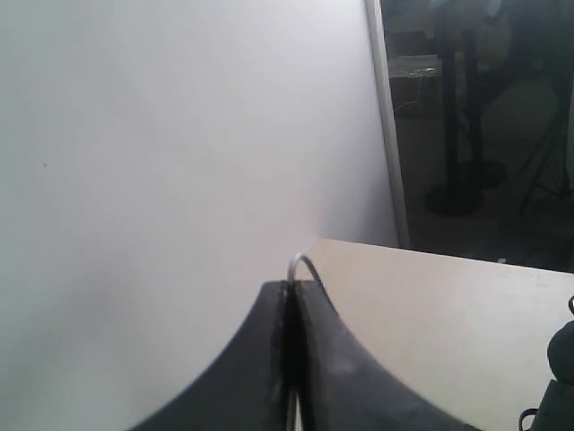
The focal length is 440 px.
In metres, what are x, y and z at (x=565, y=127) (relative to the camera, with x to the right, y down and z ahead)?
(1.419, -0.345, 2.262)

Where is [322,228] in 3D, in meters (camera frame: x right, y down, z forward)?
(0.105, 0.095, 1.254)

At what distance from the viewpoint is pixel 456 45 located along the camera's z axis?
8.071 feet

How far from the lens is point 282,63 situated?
1.020 meters

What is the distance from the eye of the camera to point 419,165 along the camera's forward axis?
3101mm

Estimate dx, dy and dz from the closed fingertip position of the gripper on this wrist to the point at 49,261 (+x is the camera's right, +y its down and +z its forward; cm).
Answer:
(-31.7, 5.7, 47.7)

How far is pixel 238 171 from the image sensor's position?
91.4cm

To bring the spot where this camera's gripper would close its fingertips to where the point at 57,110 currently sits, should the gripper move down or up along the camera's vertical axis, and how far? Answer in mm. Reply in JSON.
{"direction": "up", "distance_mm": 144}

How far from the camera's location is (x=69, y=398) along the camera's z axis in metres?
0.635

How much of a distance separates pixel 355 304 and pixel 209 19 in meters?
0.664

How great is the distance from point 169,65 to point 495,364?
2.503 feet

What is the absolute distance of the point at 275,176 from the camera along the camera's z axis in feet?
3.387

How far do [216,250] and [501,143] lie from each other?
2.835 m

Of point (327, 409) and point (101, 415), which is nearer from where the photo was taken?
point (327, 409)

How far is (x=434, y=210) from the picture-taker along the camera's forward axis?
258.1 centimetres

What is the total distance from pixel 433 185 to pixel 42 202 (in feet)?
8.467

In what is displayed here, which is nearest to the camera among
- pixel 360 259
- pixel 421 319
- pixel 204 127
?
pixel 204 127

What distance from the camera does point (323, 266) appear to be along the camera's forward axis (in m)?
1.139

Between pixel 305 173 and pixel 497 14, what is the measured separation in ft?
6.966

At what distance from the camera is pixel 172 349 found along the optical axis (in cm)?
79.7

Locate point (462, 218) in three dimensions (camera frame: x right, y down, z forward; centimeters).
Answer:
(97.9, 13.0, 246.0)

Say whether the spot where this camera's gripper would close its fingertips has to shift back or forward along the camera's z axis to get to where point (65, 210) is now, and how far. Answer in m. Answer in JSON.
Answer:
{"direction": "forward", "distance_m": 0.490}

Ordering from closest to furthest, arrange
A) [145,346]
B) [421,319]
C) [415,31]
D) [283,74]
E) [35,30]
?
[35,30] → [145,346] → [421,319] → [283,74] → [415,31]

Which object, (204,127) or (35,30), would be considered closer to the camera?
(35,30)

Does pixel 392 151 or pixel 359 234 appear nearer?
pixel 359 234

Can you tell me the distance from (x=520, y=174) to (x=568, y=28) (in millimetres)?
908

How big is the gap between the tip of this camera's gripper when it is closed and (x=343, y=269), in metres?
1.008
